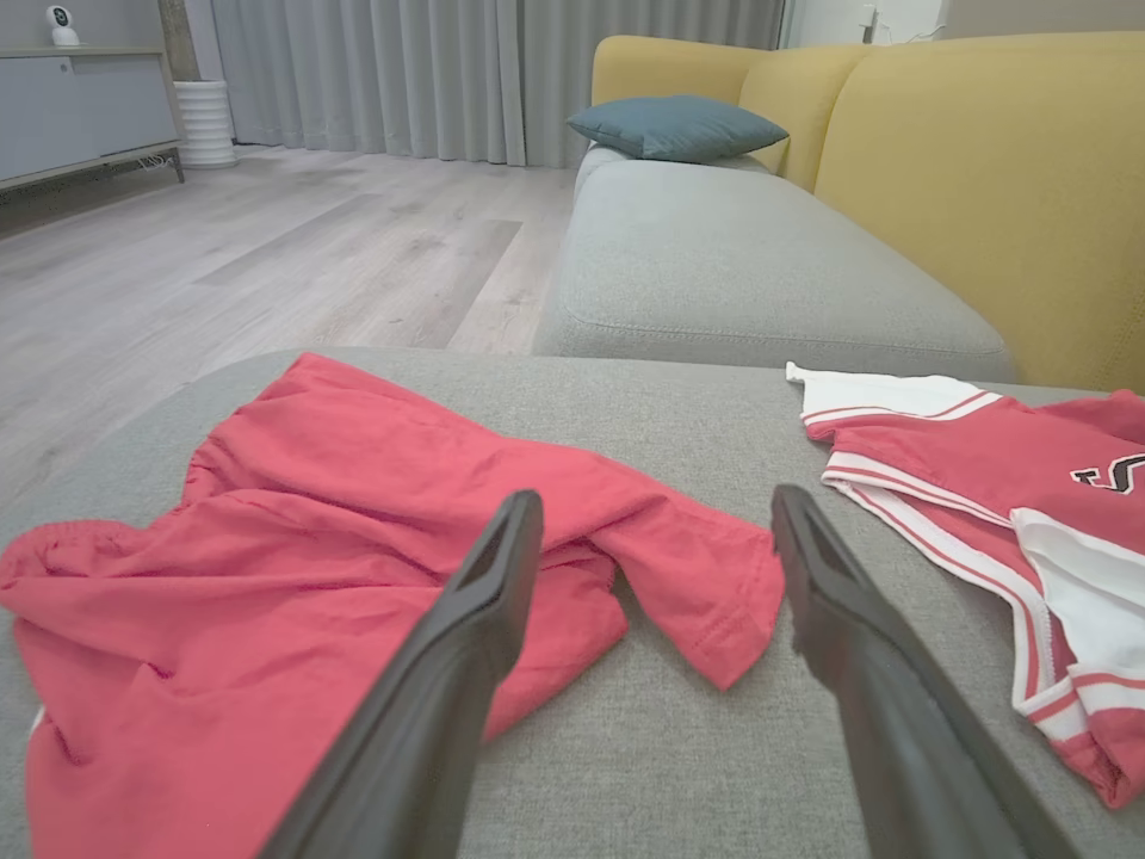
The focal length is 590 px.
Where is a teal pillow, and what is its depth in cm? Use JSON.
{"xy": [693, 129], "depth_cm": 154.8}
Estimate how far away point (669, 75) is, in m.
2.45
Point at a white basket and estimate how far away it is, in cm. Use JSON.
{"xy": [205, 147], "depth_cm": 257.9}
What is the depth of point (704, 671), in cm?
20.8
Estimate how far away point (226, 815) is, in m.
0.15
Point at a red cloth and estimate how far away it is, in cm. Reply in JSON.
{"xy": [210, 628], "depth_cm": 20.2}
